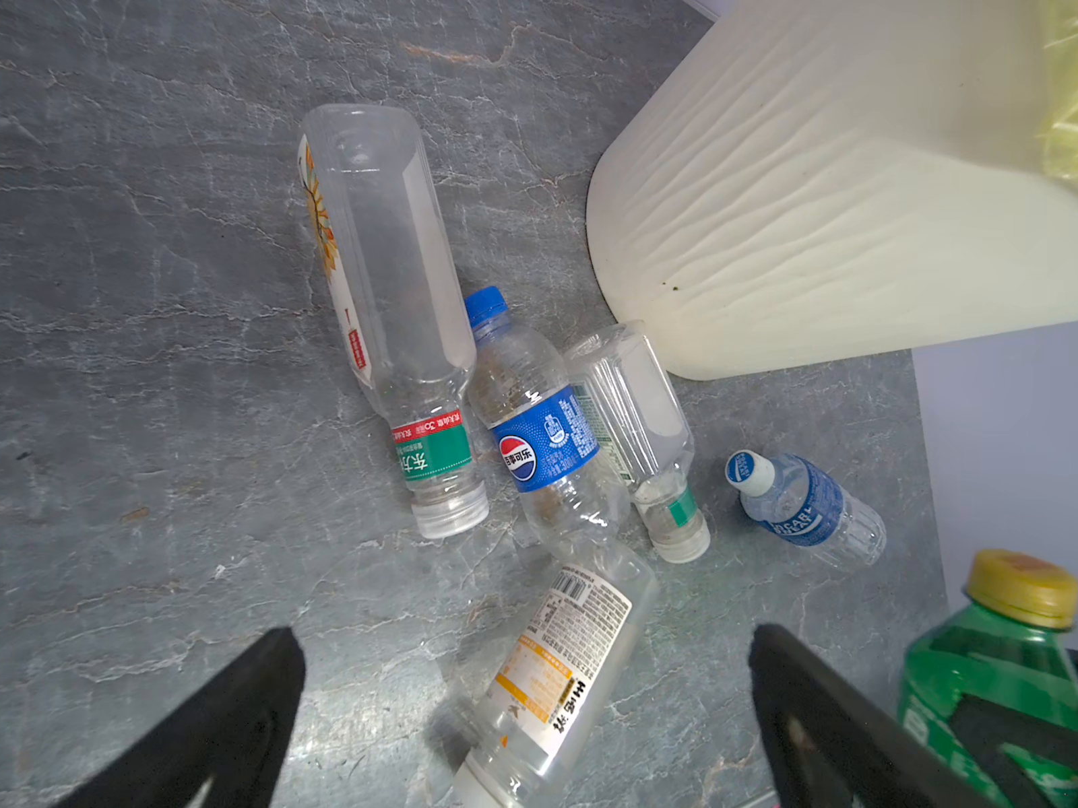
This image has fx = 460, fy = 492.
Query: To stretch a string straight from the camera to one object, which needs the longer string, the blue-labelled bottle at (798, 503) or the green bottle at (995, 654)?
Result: the blue-labelled bottle
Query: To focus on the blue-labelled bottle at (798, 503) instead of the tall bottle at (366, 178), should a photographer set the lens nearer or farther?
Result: farther
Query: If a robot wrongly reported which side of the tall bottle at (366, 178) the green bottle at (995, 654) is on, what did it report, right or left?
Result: left
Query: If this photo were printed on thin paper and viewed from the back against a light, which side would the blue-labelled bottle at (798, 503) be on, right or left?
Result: left
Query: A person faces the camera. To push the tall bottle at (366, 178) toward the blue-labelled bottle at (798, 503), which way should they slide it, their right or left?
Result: left
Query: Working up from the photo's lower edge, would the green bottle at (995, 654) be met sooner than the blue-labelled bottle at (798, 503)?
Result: yes
